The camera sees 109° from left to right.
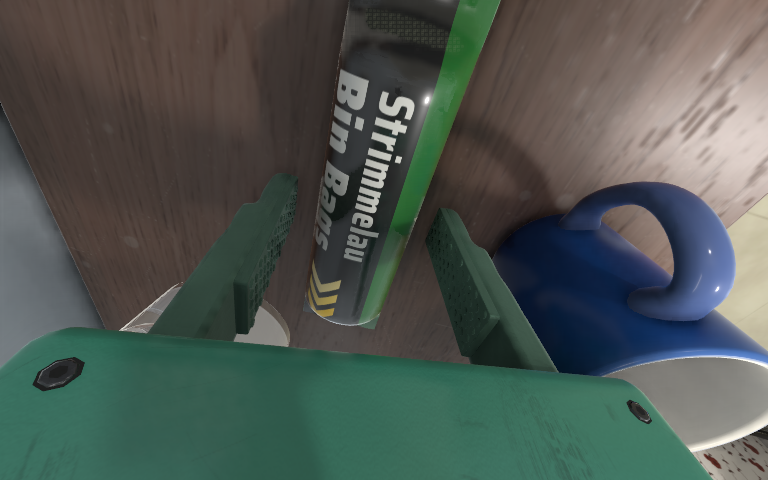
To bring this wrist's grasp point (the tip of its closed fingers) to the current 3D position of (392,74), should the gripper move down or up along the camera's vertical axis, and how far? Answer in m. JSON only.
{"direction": "up", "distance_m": 0.034}

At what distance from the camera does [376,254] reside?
0.417 feet

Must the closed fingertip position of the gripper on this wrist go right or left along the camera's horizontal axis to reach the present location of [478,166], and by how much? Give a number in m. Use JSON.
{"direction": "right", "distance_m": 0.061}

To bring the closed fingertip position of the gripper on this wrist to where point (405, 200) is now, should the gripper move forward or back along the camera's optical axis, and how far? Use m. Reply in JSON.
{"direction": "back", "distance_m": 0.031}

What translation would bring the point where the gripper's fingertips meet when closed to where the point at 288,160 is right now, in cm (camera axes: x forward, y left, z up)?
(1.4, 4.6, 2.8)

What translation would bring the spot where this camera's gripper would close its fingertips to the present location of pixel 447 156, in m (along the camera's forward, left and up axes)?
(0.006, -0.043, 0.028)

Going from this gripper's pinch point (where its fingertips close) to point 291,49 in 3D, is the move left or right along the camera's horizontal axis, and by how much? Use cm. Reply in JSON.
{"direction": "left", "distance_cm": 3.4}

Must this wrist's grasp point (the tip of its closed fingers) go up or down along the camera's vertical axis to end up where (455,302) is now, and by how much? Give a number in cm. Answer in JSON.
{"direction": "down", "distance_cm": 4.2}

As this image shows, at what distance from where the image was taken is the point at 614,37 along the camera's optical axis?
11.8 centimetres

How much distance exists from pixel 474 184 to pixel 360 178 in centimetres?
8.1

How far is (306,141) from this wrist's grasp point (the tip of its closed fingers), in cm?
5.0

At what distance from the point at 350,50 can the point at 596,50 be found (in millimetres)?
110

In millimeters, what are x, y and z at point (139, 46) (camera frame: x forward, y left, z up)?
(133, 117, 93)

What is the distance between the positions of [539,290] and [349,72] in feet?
0.401

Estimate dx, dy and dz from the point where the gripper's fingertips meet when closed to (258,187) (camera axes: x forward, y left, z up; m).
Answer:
(0.024, 0.068, 0.014)

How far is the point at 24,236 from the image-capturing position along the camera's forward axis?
183 mm

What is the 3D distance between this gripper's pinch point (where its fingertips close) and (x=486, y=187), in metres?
0.070

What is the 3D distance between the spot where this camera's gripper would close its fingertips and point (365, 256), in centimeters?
3.1

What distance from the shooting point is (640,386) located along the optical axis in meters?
0.139

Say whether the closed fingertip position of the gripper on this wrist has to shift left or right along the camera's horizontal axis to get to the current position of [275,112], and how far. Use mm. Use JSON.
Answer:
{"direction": "left", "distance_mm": 48}
